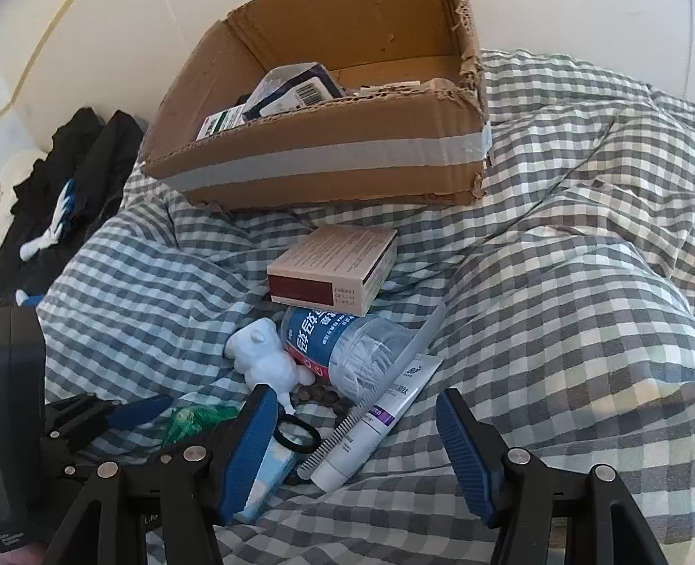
**Question:** Is the point at (354, 517) less than 11 inches out from the lens? (yes/no)
**Answer:** Yes

**Question:** Is the point at (538, 409) more than 2 inches from where the picture was taken? (yes/no)
**Answer:** Yes

**Question:** how far away is the point at (286, 219) from the camera in this shot
**Answer:** 12.3 inches

**Question:** Give me the direct distance from the point at (286, 219) to the point at (551, 323).
**Answer:** 10.1 inches

**Question:** Depth estimate for the point at (529, 342), please.
**Answer:** 5.4 inches

**Question:** What depth does the camera see the point at (389, 282) at?
**Answer:** 10.5 inches

